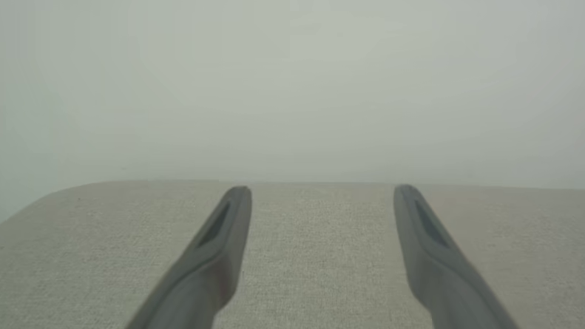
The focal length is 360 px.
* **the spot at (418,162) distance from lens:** 626 millimeters.
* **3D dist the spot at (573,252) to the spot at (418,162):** 321 millimeters.
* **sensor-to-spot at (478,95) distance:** 567 millimeters.
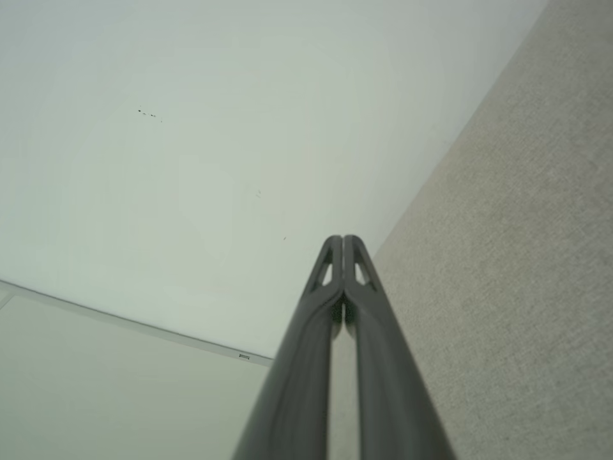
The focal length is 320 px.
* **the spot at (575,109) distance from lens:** 195 millimeters.
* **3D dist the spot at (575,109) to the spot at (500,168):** 72 millimeters.
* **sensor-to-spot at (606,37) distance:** 184 millimeters.
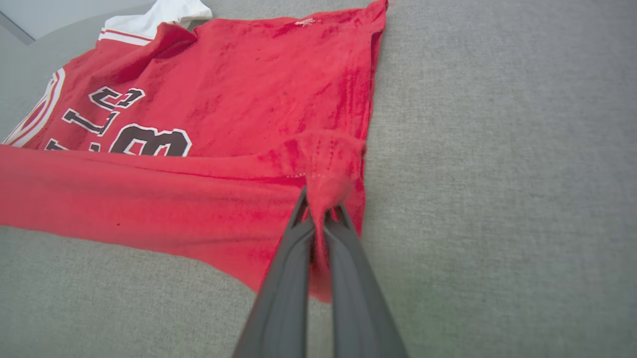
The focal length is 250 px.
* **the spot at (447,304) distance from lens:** 125 millimeters.
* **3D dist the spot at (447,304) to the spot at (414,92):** 140 millimeters.
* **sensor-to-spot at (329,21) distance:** 226 millimeters.
